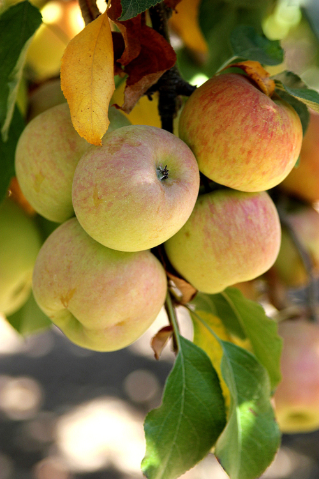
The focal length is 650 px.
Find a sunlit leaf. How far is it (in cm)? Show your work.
Position in the image: (90, 78)
Edges: (87, 140), (91, 22)
Span in the image = sqrt((91 - 87)^2 + (140 - 22)^2) = 118 px
Actual span ≈ 5.8 cm
Distance from the camera = focal length * actual span / span in the image = 650 * 5.8 / 118 = 31.9 cm
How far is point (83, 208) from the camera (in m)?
0.322
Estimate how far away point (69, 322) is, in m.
0.376
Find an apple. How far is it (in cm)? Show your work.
Position in the image: (96, 289)
Edges: (37, 256), (152, 320)
Span in the image = sqrt((152 - 37)^2 + (320 - 256)^2) = 132 px
Actual span ≈ 7.1 cm
Distance from the camera = focal length * actual span / span in the image = 650 * 7.1 / 132 = 35.0 cm
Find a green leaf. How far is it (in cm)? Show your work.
Position in the image: (257, 331)
Edges: (234, 288), (280, 379)
Span in the image = sqrt((280 - 234)^2 + (379 - 288)^2) = 102 px
Actual span ≈ 6.9 cm
Distance from the camera = focal length * actual span / span in the image = 650 * 6.9 / 102 = 44.0 cm
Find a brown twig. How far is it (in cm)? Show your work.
Position in the image: (170, 76)
Edges: (160, 3), (171, 132)
Span in the image = sqrt((171 - 160)^2 + (132 - 3)^2) = 129 px
Actual span ≈ 7.3 cm
Distance from the camera = focal length * actual span / span in the image = 650 * 7.3 / 129 = 36.8 cm
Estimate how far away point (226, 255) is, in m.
0.359
